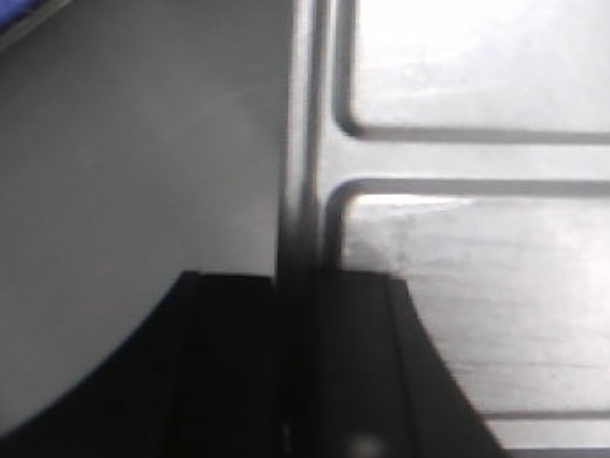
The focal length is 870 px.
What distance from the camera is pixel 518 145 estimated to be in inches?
5.13

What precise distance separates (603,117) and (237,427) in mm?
79

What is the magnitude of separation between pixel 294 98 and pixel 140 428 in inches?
2.20

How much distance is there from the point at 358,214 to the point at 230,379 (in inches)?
1.93

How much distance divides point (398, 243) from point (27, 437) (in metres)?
0.072

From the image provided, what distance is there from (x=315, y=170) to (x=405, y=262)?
21 mm

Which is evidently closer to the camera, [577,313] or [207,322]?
[207,322]

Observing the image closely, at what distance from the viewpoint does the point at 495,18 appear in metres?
0.125

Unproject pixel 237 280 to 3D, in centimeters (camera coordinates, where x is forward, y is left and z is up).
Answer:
(10.9, 0.8, -0.6)

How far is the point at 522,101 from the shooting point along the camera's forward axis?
0.129m

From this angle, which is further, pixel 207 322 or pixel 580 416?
pixel 580 416

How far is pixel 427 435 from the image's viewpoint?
0.081m

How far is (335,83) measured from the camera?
0.125 meters

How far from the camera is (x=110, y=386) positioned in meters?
0.084

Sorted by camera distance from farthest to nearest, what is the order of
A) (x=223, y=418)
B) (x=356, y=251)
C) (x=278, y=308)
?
(x=356, y=251) > (x=278, y=308) > (x=223, y=418)

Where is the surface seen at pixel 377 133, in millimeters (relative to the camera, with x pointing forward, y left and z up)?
(128, -11, 14)

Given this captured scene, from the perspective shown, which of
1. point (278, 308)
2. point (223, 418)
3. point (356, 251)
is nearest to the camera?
point (223, 418)

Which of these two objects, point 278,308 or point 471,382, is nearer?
point 278,308

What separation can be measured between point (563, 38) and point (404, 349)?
0.187 feet

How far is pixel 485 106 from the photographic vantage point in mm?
128

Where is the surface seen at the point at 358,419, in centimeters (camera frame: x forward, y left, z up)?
(8.2, -0.5, -1.7)

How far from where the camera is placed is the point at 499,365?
140 millimetres

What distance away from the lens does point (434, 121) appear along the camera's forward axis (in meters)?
0.128
